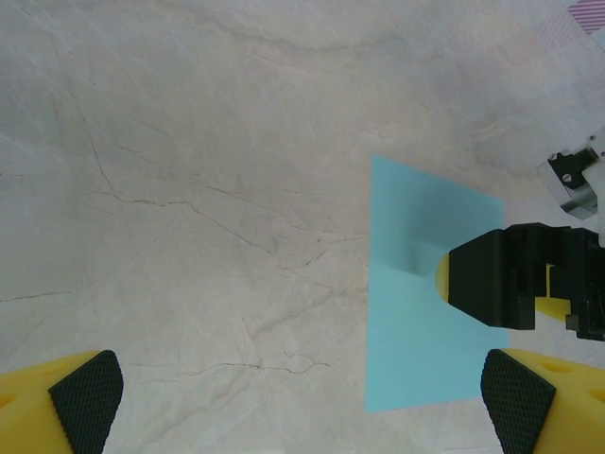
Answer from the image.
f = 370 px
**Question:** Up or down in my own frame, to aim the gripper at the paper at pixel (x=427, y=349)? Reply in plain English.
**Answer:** In the end effector's frame, the vertical direction toward the paper at pixel (x=427, y=349) is down.

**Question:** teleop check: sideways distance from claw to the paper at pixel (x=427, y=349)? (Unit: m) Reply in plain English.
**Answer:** The lateral shift required before the jaws line up with the paper at pixel (x=427, y=349) is 0.105m to the right.

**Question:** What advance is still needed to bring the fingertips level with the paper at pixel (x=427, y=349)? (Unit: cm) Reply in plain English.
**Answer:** The approach-axis offset between the TCP and the paper at pixel (x=427, y=349) is 15.7cm.

